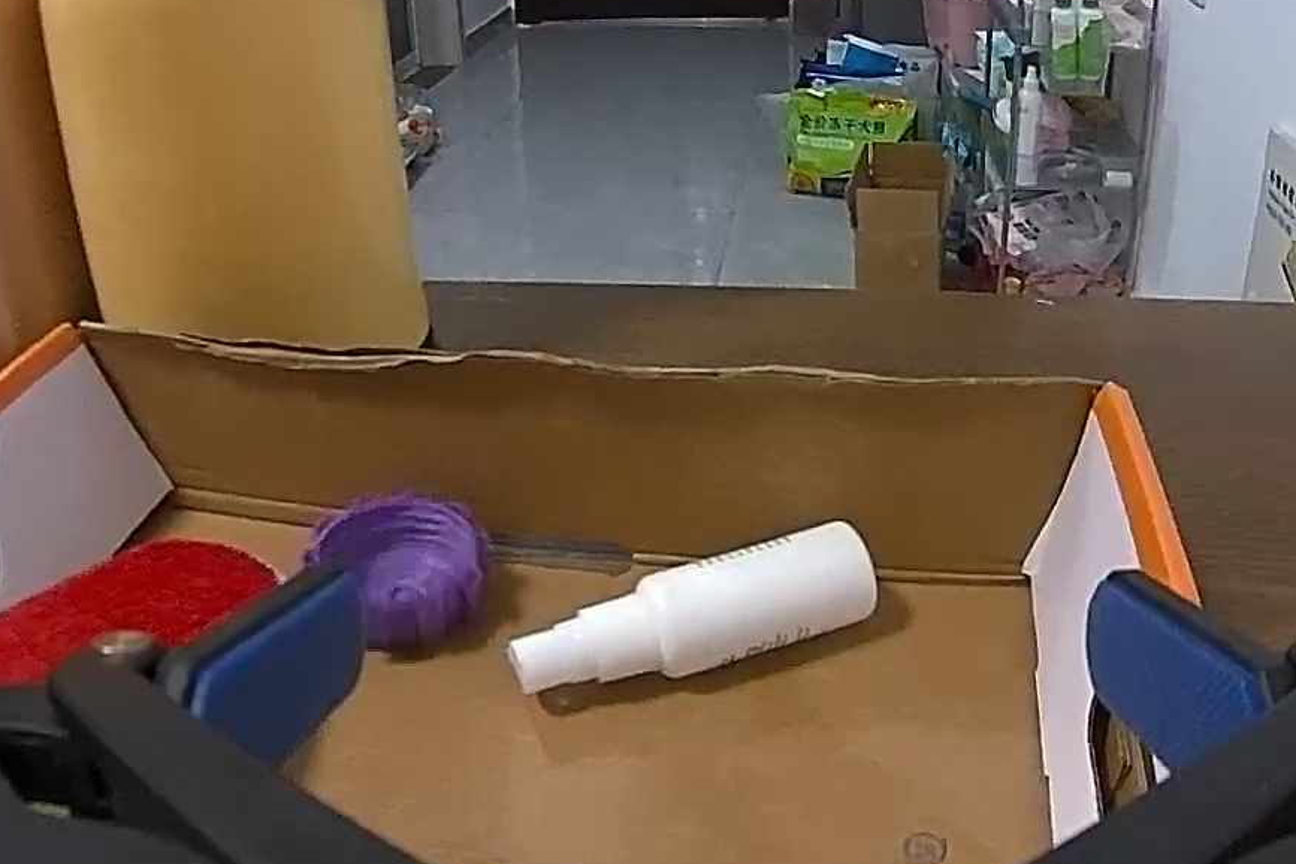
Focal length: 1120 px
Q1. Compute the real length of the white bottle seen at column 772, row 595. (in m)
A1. roughly 0.097 m

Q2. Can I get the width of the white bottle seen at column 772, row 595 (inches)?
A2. roughly 1.1 in

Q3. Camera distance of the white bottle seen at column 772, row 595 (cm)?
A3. roughly 27.8 cm

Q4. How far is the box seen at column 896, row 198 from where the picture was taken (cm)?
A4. roughly 200.7 cm

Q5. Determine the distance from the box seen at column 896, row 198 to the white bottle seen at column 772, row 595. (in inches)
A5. roughly 69.9 in

